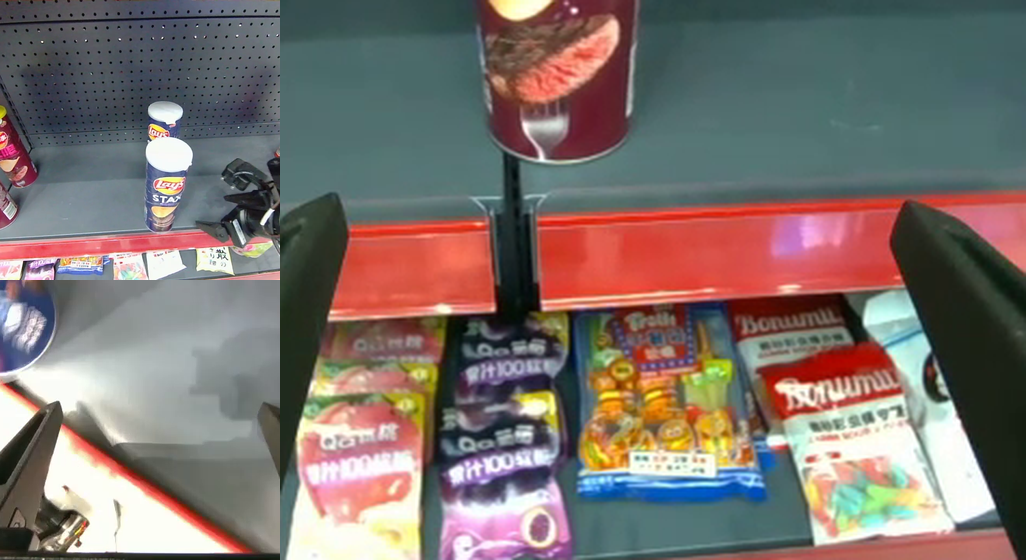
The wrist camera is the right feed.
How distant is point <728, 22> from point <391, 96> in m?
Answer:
0.184
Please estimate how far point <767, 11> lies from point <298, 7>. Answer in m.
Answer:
0.257
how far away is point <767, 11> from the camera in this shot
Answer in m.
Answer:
0.394
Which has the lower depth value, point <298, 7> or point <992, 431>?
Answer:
point <992, 431>
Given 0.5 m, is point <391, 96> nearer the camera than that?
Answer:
yep
